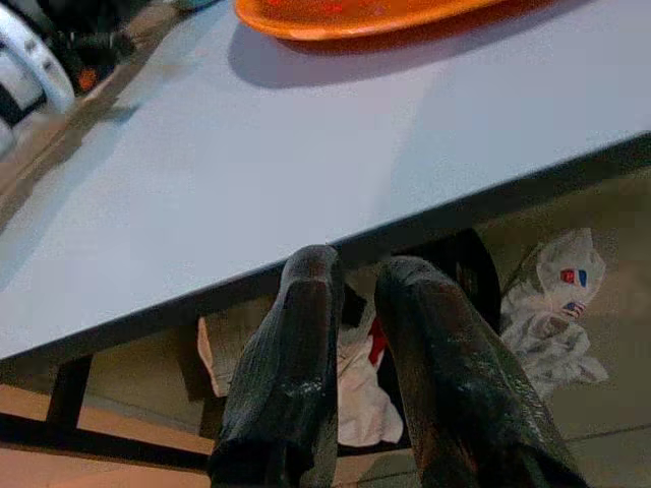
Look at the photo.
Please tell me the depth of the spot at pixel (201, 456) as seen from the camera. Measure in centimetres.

60.4cm

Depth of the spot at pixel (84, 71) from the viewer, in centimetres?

22.9cm

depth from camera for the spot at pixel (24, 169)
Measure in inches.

10.2in

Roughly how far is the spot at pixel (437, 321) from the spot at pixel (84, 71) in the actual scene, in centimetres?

24.6cm

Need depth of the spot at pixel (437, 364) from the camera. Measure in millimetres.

61mm

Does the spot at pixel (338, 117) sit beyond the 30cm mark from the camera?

No

